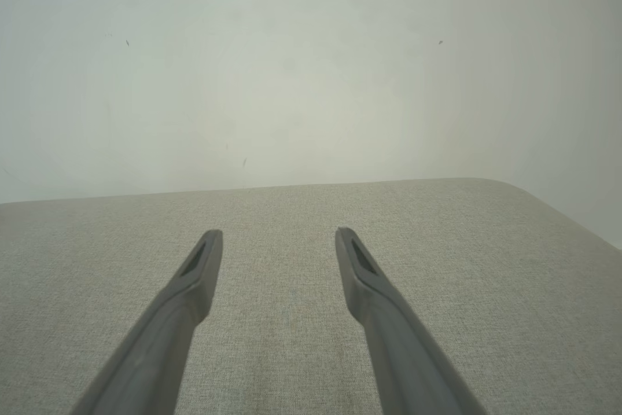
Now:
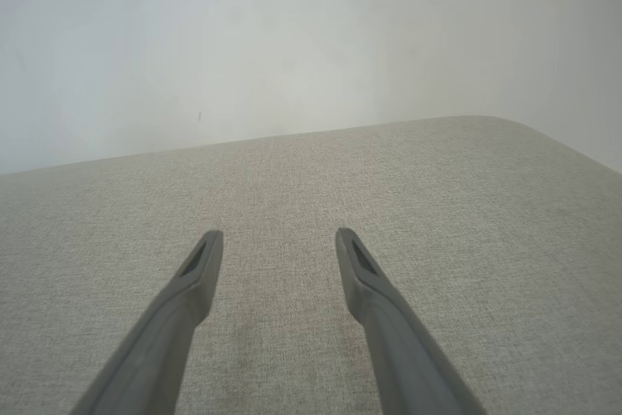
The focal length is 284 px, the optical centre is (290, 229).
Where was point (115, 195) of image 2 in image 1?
[189, 223]
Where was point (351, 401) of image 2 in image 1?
[365, 371]
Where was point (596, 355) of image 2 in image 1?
[539, 358]
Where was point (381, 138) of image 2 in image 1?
[396, 193]
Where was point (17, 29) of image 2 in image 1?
[111, 86]
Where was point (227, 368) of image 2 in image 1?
[282, 345]
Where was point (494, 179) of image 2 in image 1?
[483, 233]
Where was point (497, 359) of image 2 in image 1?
[466, 354]
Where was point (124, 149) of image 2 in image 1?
[179, 184]
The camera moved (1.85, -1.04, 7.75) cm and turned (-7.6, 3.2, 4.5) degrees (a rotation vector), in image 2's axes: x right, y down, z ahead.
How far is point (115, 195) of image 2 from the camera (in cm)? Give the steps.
Same point in image 1: (189, 223)
Lens distortion: small
Without the rotation = (189, 223) rotated by (7.6, -3.2, -4.5) degrees = (168, 193)
Disparity in x = 168 - 115 = 53 px
Pixels from centre = 168 - 290 = -122 px
Depth = (focal length × move right - pixels from centre × move ahead) / disparity = (284 × 1.85 - (-122) × 7.75) / 53 = (525.4 - (-945.5)) / 53 = 1470.9 / 53 = 27.8 cm
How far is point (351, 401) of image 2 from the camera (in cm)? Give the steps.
Same point in image 1: (365, 371)
Lens distortion: small
Without the rotation = (365, 371) rotated by (7.6, -3.2, -4.5) degrees = (354, 320)
Disparity in y = 320 - 401 = -81 px
Pixels from centre = 320 - 229 = 91 px
Depth = (focal length × move down - pixels from centre × move ahead) / disparity = (284 × (-1.04) - 91 × 7.75) / (-81) = (-295.36 - 705.25) / (-81) = -1000.61 / (-81) = 12.4 cm
